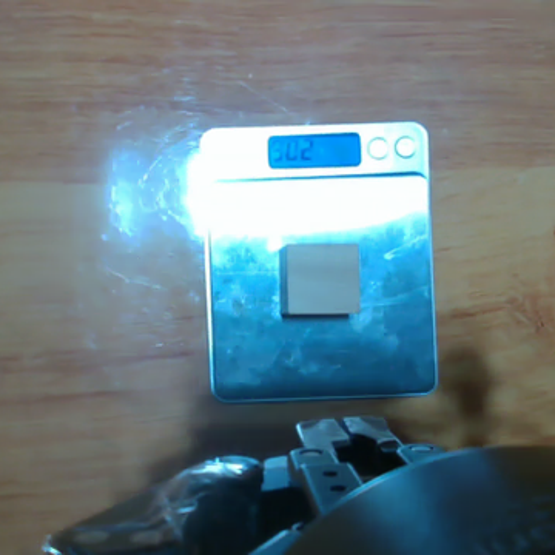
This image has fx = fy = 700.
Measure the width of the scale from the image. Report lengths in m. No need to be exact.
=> It measures about 0.10m.
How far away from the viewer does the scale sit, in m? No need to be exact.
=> Its depth is about 0.32m.
